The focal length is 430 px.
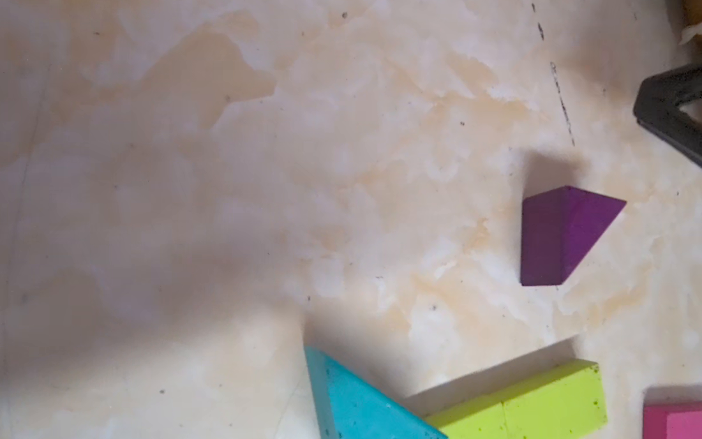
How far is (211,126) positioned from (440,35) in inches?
4.24

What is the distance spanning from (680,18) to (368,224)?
0.253 meters

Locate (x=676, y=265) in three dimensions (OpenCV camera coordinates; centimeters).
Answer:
(20.0, 2.5, 23.5)

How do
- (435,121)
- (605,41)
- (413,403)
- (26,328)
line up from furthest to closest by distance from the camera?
(605,41)
(435,121)
(413,403)
(26,328)

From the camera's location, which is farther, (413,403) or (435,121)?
(435,121)

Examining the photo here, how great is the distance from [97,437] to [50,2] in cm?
12.8

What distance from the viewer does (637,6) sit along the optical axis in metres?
0.250

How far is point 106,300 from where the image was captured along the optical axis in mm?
150

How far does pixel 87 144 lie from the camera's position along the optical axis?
0.156 meters

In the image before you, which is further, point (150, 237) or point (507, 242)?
point (507, 242)

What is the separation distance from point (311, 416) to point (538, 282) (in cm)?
11.4

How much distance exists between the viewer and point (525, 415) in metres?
0.171

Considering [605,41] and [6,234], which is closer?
[6,234]

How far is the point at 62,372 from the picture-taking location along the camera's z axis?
0.144 metres

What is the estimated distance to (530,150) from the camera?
0.210m

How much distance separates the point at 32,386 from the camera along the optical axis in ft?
0.464

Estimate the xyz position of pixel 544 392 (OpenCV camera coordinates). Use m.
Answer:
(0.087, 0.073, 0.176)

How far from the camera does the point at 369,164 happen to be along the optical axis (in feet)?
0.603

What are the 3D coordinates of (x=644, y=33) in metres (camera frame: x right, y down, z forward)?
(0.178, -0.105, 0.249)

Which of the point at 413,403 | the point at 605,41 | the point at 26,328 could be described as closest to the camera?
the point at 26,328

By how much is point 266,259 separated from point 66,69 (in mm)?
81

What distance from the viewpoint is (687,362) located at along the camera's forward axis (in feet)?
0.747

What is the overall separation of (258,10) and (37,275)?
0.112m
